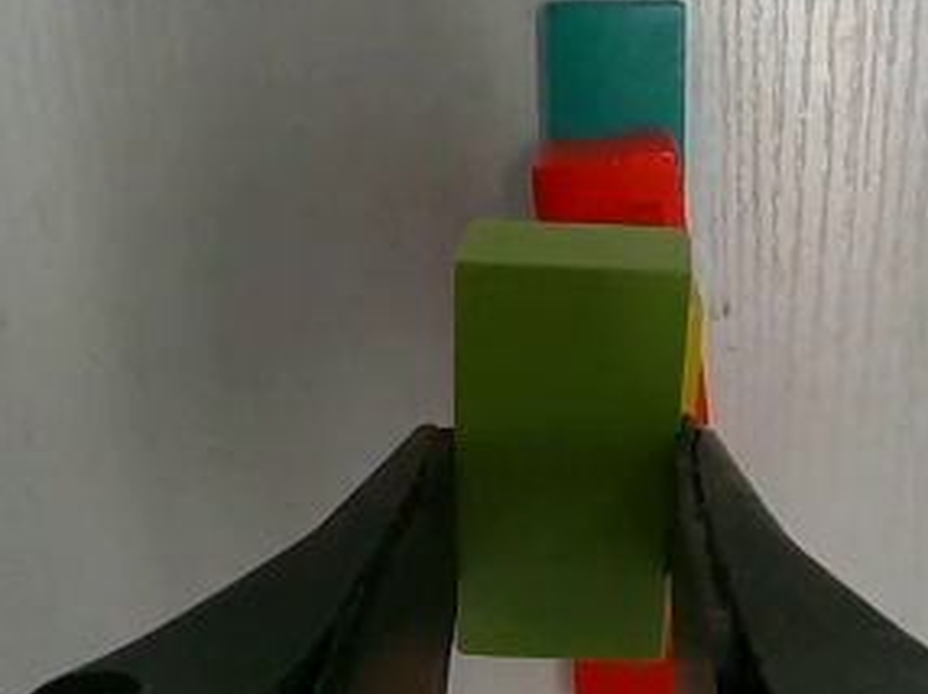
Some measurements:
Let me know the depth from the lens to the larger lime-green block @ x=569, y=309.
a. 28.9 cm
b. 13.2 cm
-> b
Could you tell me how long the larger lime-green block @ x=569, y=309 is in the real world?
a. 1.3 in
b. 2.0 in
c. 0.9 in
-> b
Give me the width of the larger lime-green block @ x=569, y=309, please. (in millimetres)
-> 24 mm
